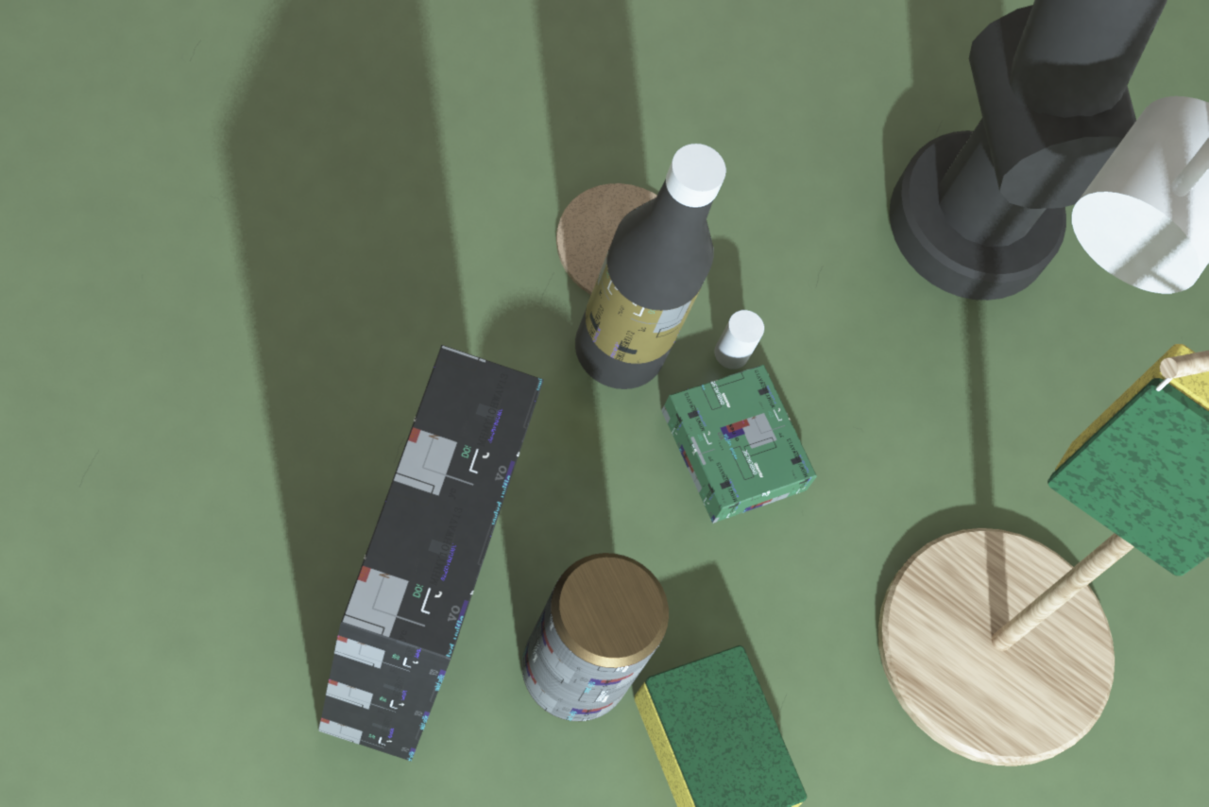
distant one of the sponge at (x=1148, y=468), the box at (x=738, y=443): the box
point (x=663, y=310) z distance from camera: 1.19 meters
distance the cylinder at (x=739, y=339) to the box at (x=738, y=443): 0.07 meters
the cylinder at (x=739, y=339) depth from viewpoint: 1.28 meters
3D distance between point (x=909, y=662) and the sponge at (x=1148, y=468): 0.45 meters
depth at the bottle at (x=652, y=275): 1.16 meters
